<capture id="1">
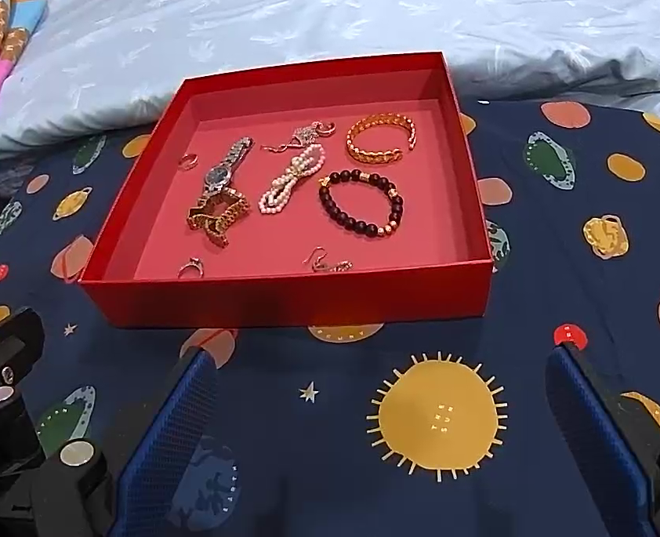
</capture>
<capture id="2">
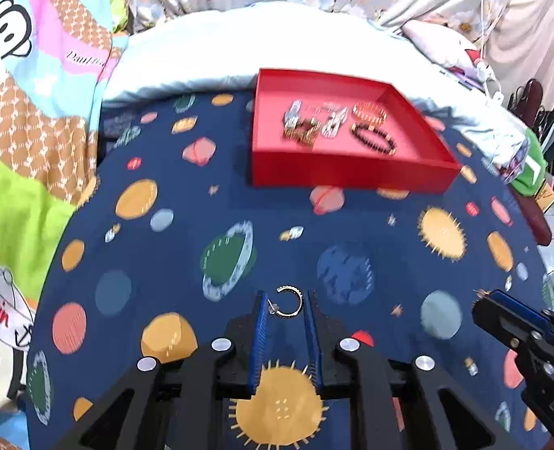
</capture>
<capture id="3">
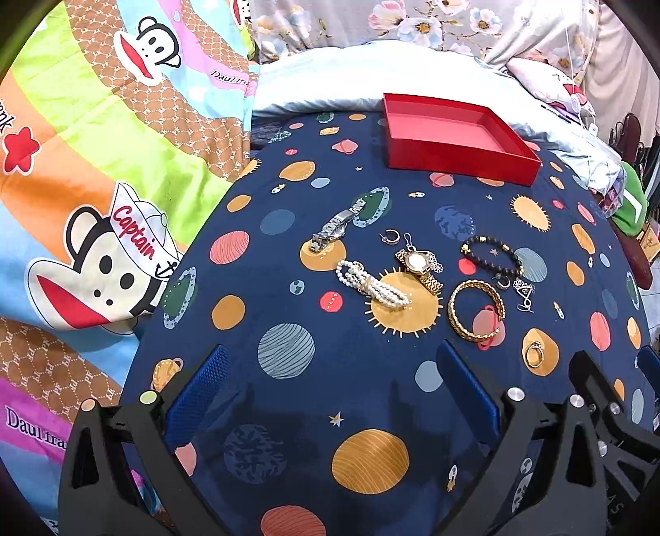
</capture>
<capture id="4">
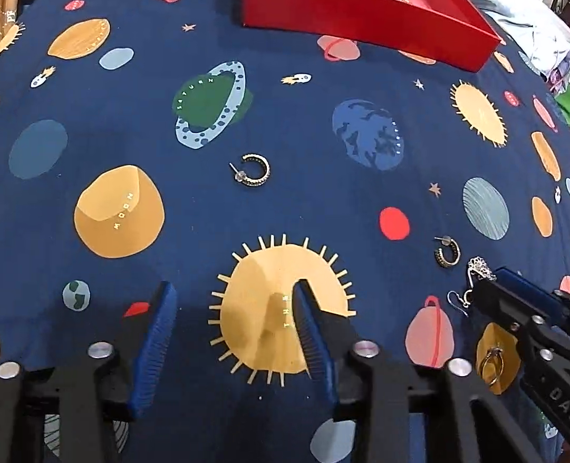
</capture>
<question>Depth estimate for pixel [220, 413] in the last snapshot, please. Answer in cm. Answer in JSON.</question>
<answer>{"result_cm": 12.4}</answer>
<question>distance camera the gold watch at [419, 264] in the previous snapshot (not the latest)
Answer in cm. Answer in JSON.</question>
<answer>{"result_cm": 21.9}</answer>
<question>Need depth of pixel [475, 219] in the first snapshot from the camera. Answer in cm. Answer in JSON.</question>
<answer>{"result_cm": 27.5}</answer>
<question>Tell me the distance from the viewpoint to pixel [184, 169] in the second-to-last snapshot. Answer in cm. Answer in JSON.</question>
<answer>{"result_cm": 33.7}</answer>
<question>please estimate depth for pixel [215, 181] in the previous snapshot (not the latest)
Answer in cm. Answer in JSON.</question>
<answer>{"result_cm": 39.0}</answer>
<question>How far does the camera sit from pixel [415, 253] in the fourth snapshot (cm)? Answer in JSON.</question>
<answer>{"result_cm": 17.3}</answer>
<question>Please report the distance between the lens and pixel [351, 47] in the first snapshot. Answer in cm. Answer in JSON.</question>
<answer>{"result_cm": 43.3}</answer>
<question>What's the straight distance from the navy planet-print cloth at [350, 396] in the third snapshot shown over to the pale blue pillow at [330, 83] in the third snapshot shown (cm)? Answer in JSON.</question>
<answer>{"result_cm": 66.2}</answer>
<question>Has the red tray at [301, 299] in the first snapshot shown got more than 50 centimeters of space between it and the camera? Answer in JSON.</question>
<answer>{"result": false}</answer>
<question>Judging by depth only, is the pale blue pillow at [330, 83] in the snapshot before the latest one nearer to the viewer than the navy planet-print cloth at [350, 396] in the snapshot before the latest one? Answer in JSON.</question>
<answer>{"result": false}</answer>
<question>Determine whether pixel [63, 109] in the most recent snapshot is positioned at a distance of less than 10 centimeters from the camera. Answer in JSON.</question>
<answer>{"result": false}</answer>
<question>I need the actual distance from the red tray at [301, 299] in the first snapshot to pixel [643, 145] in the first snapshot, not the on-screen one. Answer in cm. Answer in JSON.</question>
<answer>{"result_cm": 32.1}</answer>
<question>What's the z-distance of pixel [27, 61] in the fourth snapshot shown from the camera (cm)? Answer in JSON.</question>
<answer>{"result_cm": 16.1}</answer>
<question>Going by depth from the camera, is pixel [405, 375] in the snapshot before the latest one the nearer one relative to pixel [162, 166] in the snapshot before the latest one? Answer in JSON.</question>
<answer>{"result": true}</answer>
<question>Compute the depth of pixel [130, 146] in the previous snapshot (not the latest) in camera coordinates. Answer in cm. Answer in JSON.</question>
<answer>{"result_cm": 25.6}</answer>
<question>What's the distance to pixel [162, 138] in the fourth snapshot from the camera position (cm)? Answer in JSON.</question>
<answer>{"result_cm": 16.2}</answer>
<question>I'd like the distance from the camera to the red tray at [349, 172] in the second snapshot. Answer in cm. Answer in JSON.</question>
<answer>{"result_cm": 23.9}</answer>
